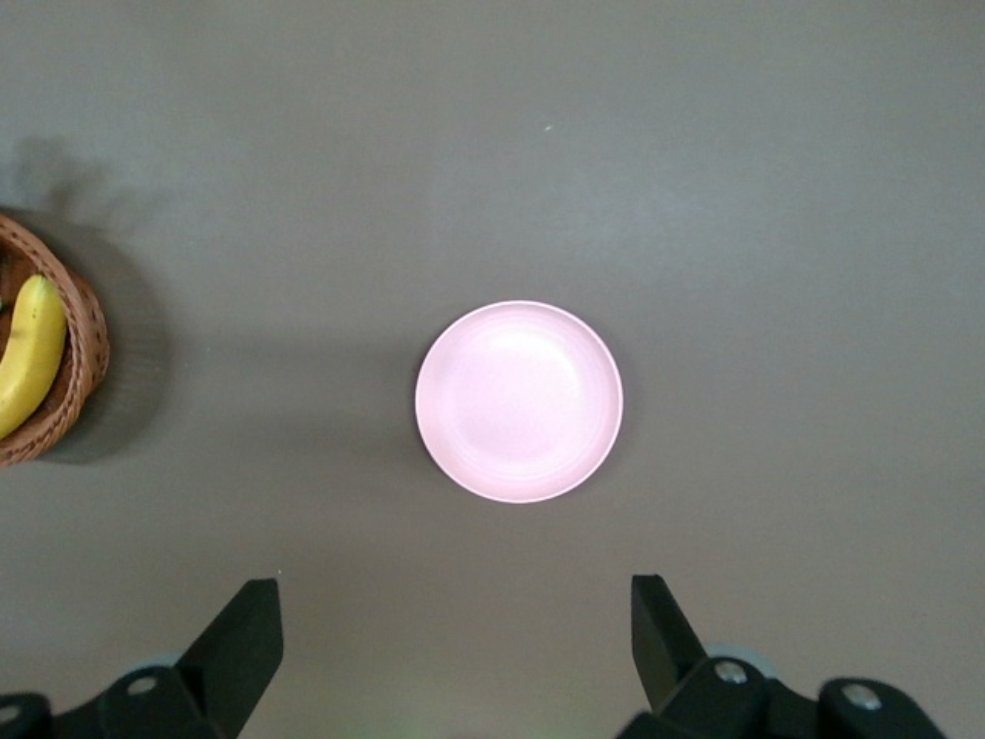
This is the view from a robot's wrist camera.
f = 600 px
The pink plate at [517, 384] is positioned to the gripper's right.
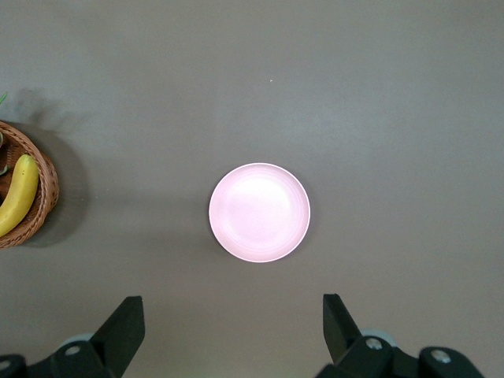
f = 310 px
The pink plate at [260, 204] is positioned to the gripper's right.
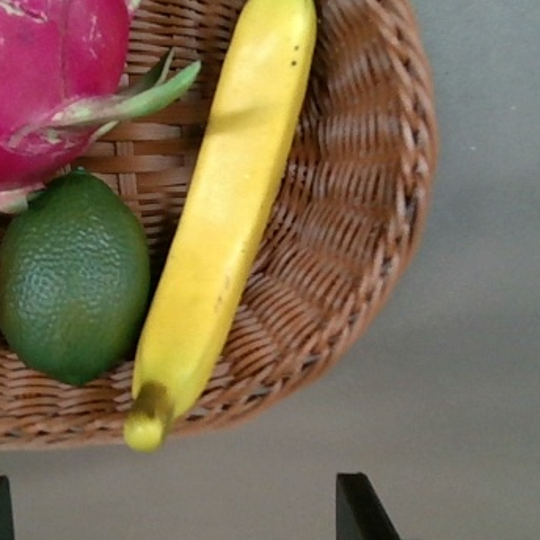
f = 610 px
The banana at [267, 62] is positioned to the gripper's right.
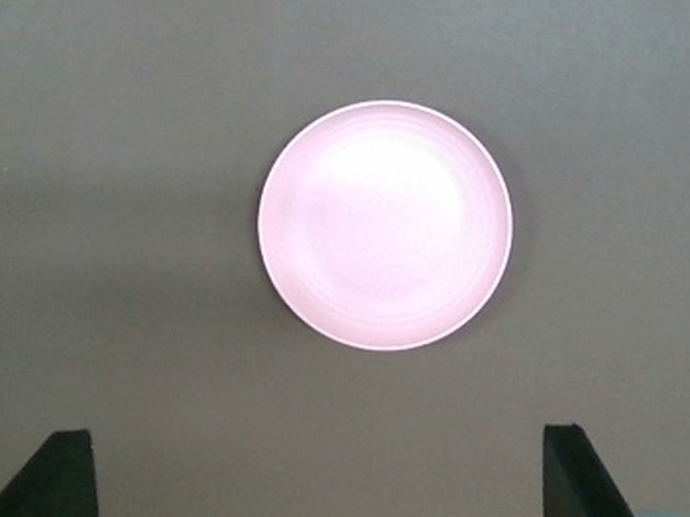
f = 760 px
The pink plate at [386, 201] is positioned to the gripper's right.
